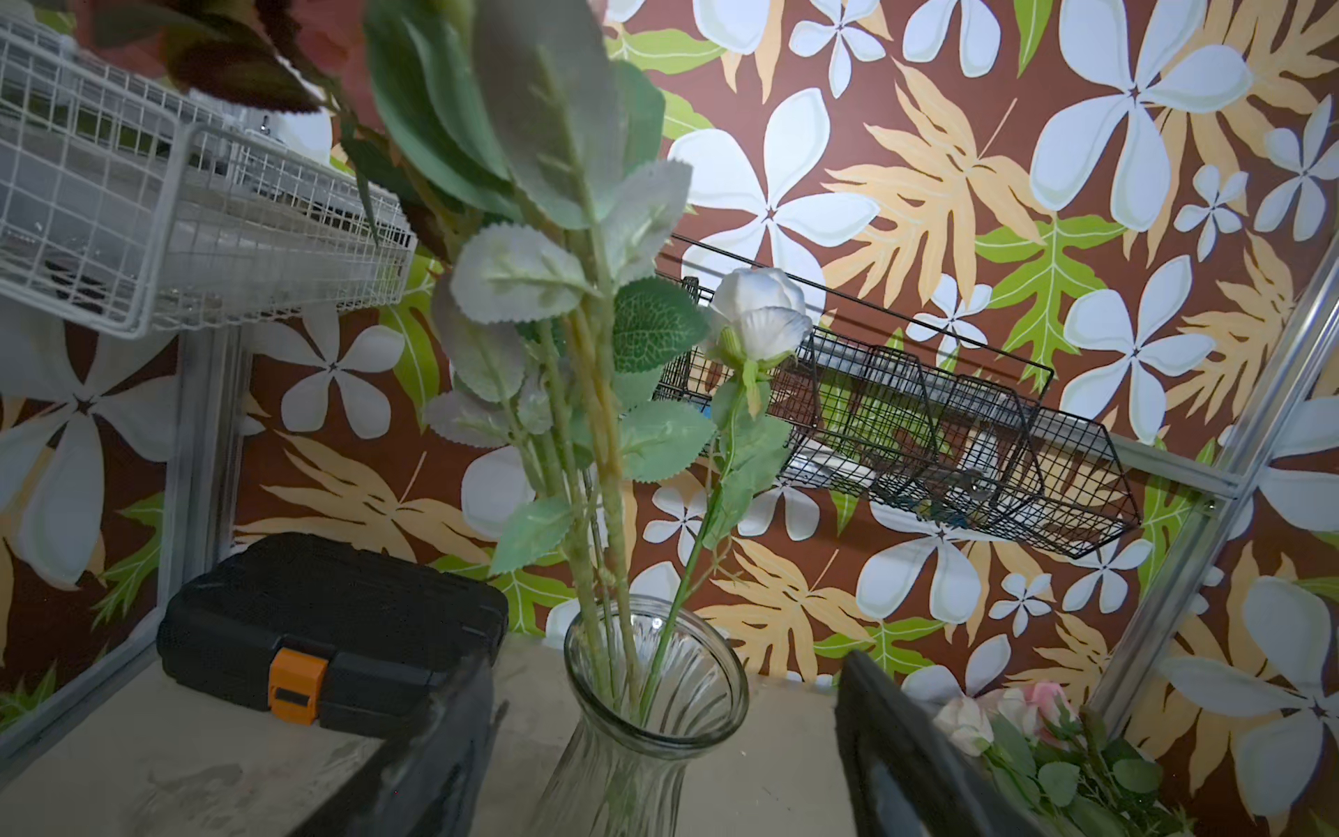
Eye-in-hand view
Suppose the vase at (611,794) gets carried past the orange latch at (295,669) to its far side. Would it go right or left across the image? left
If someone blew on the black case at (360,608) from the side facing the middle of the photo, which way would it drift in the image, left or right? left
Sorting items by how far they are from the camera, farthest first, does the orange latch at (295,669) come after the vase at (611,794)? no
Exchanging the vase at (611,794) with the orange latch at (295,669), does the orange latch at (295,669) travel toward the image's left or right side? right
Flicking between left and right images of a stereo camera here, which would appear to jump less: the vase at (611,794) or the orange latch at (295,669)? the orange latch
